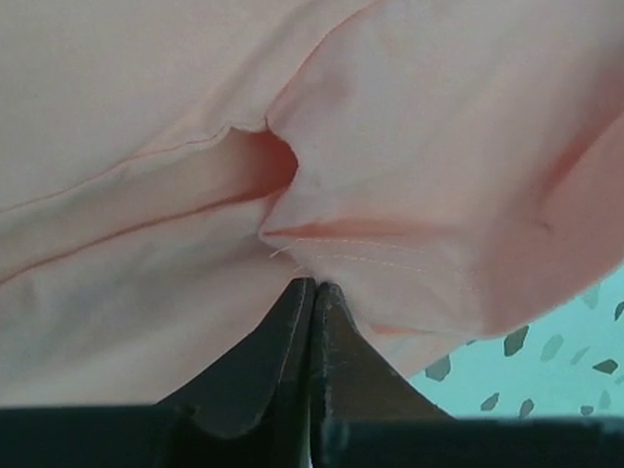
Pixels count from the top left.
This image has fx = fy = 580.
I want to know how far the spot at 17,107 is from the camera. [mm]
Around 140 millimetres.
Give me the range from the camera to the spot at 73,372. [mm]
Around 169 millimetres.
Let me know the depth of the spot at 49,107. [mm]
Around 142 millimetres.
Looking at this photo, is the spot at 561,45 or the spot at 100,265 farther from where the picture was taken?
The spot at 561,45.
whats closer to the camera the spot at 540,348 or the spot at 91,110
The spot at 91,110.
